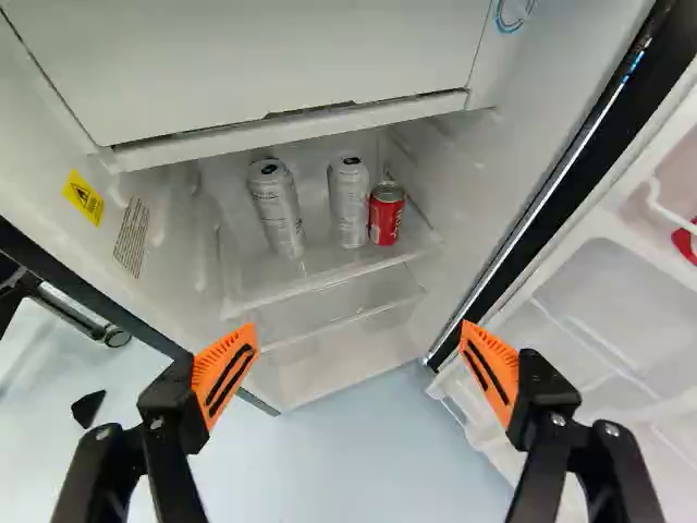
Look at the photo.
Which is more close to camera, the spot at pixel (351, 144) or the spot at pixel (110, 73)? the spot at pixel (110, 73)
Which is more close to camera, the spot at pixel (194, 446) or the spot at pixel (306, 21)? the spot at pixel (194, 446)
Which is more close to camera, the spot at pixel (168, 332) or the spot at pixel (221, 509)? the spot at pixel (168, 332)
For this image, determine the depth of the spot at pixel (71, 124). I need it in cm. 16.9 centimetres
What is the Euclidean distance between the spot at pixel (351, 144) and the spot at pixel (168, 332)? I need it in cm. 48.4 centimetres
